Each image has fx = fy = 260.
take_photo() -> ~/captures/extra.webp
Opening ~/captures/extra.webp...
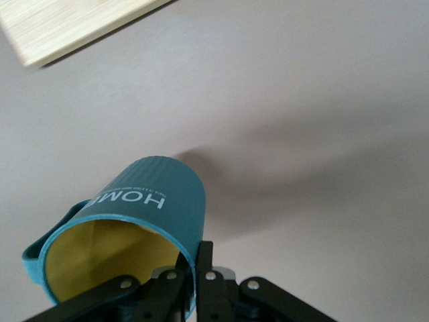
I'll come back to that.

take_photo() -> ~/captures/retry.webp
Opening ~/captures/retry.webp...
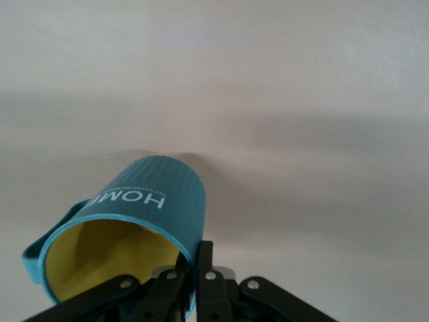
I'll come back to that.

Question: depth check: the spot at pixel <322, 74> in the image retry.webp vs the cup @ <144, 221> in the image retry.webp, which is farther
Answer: The spot at pixel <322, 74> in the image retry.webp is farther.

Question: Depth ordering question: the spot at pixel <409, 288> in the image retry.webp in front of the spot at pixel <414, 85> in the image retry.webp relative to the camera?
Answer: No

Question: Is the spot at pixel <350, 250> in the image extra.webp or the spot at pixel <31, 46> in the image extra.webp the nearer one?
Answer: The spot at pixel <31, 46> in the image extra.webp is nearer.

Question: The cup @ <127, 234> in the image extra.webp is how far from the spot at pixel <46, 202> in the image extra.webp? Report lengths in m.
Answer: About 0.156 m.

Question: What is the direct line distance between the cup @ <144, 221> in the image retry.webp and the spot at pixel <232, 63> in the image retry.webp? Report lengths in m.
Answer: 0.153 m

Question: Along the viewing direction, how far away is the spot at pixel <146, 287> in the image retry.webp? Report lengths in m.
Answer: The depth is 0.116 m.

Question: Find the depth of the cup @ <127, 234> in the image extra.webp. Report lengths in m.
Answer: The camera is 0.206 m from the cup @ <127, 234> in the image extra.webp.

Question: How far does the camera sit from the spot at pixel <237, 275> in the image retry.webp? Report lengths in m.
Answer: Roughly 0.289 m.

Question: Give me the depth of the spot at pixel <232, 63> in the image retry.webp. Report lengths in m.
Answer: I'd say 0.218 m.

